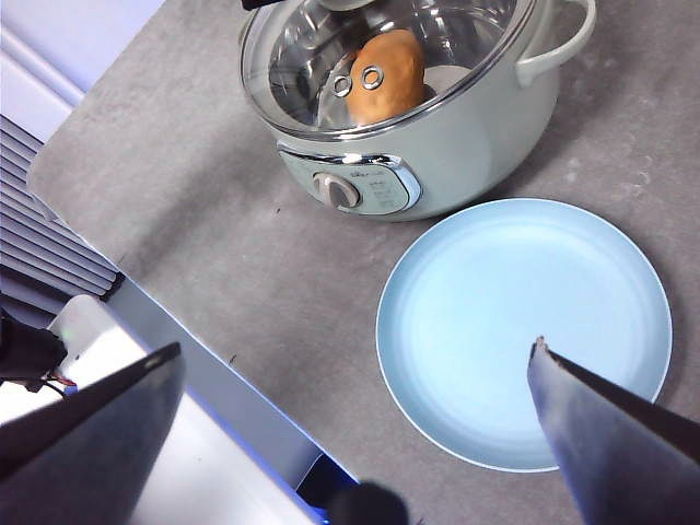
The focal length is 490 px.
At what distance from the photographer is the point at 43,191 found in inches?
27.70

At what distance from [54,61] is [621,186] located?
1.374 m

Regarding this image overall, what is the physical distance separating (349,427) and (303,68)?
0.321 m

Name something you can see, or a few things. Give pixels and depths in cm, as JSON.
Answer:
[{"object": "lid", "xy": [295, 66], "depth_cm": 45.4}, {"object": "orange-brown potato", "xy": [385, 74], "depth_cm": 38.9}, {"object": "steamer", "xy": [470, 130], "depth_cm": 34.4}, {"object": "plate", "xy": [524, 318], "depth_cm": 36.9}]

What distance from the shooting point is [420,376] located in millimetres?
377

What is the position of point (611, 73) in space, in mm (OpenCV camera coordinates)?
(222, -164, 435)

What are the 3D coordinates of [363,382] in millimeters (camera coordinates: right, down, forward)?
(4, 99, 401)

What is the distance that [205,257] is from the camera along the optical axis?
1.735 ft

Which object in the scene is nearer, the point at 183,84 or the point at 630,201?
the point at 630,201

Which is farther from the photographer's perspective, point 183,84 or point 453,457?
point 183,84

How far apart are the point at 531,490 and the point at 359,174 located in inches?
9.66

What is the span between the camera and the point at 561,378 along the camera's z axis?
114 mm

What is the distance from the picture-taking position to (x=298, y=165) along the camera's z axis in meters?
0.398

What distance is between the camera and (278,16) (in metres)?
0.441

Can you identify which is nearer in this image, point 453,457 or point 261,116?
point 453,457

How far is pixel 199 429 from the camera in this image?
1.444 feet

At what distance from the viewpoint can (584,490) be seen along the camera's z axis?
4.21 inches

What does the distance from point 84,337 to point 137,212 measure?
158mm
